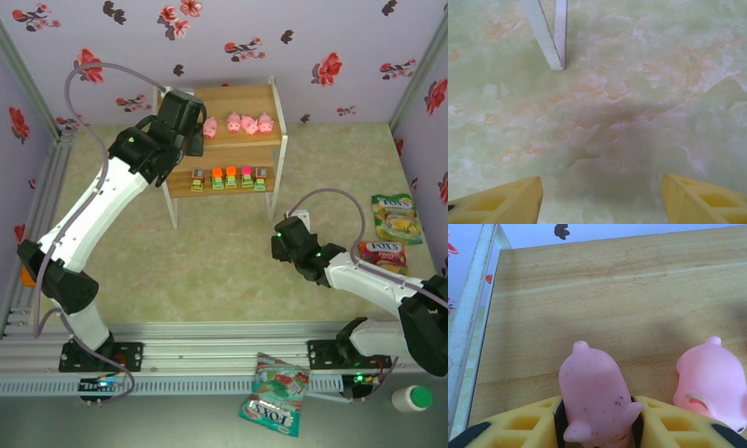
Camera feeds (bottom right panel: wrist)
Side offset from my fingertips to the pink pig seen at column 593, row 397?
0.1 in to the left or so.
